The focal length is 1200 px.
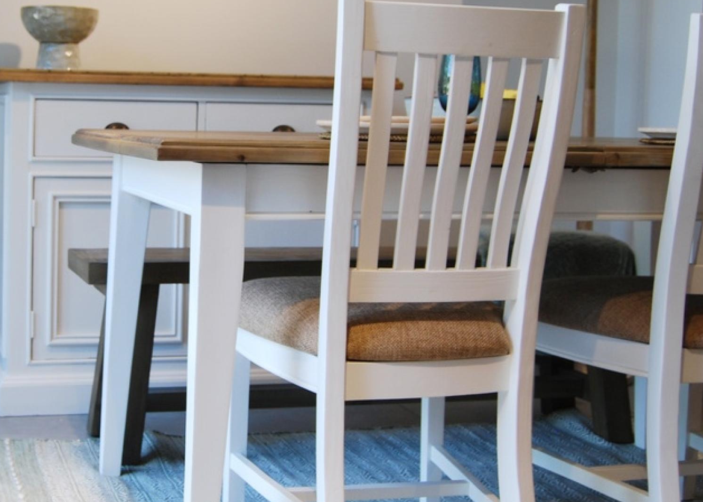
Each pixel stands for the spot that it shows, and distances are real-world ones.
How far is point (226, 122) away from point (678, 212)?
1567mm

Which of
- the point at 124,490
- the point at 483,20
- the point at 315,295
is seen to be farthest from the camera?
the point at 124,490

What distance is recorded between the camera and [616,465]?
231 centimetres

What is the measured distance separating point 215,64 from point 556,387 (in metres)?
1.36

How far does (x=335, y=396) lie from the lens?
1.66 meters

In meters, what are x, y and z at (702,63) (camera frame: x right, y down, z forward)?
(0.51, -0.27, 1.71)

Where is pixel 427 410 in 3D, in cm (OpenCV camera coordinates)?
(14, 30, 226)

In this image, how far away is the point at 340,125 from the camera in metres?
1.58

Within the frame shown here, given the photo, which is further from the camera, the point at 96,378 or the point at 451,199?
the point at 96,378

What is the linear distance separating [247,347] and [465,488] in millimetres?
434

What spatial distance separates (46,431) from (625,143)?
60.0 inches

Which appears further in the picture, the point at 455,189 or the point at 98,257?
the point at 98,257

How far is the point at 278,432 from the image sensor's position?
2911mm

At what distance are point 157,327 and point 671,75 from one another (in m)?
1.67

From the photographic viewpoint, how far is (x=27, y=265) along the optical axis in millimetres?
3013

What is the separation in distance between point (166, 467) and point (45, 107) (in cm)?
98

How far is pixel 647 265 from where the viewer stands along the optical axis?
2855mm

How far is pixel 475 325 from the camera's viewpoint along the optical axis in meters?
1.74

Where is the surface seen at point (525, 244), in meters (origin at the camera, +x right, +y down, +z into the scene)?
(0.25, -0.01, 1.73)

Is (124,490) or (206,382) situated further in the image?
(124,490)

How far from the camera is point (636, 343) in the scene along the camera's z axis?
1886mm

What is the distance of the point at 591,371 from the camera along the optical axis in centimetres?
286

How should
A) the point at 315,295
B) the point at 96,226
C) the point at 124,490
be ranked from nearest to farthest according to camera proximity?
the point at 315,295 → the point at 124,490 → the point at 96,226
